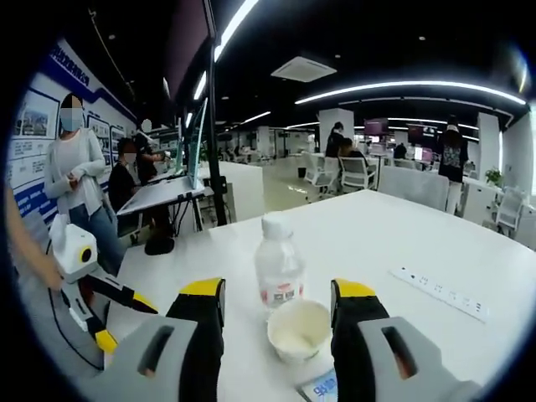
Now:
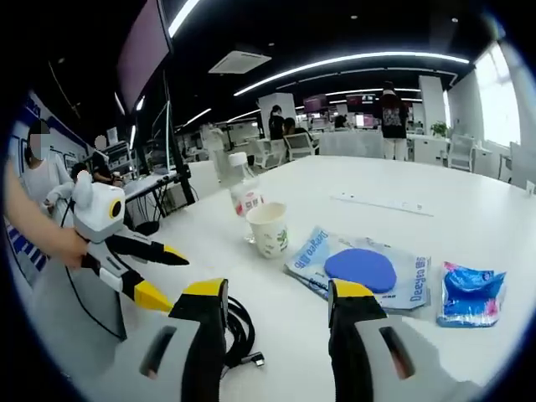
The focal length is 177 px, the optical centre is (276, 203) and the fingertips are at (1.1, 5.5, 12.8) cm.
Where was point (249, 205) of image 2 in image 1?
[279, 298]
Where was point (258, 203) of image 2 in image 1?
[294, 295]
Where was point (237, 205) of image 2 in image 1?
[263, 290]
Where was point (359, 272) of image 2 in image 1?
out of view
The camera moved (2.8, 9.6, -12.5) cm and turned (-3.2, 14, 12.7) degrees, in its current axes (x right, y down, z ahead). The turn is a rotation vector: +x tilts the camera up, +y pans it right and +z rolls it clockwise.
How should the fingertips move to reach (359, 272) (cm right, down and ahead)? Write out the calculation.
Same point in image 1: out of view, so can't triangulate
Estimated depth ≈ 21.6 cm
Right of the camera ≈ 11.7 cm
Down from the camera ≈ 9.7 cm
From the fingertips = (right, down, depth) − fingertips = (11.7, 9.7, 21.6) − (1.1, 5.5, 12.8) = (10.6, 4.2, 8.8) cm
Would the fingertips close on that exact spot? no
